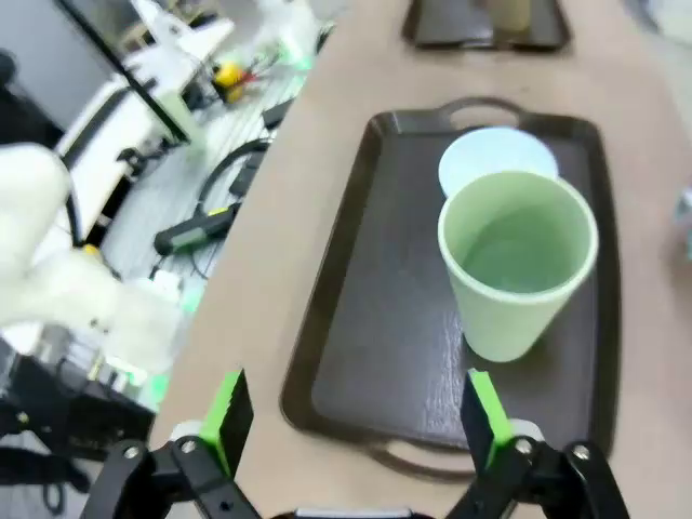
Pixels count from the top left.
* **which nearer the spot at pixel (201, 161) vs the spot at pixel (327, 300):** the spot at pixel (327, 300)
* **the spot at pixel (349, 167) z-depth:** 48.0 cm
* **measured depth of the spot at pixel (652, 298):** 29.6 cm
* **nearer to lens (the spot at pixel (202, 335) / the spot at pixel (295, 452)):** the spot at pixel (295, 452)
